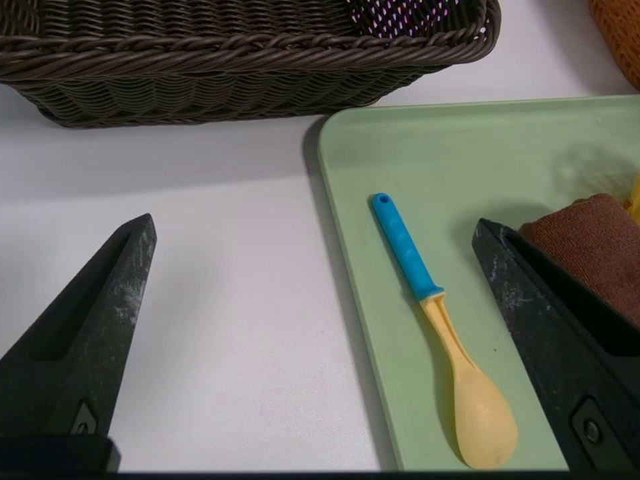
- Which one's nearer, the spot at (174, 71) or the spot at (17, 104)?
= spot at (174, 71)
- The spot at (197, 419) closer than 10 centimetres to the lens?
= Nope
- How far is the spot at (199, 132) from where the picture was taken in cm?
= 29.0
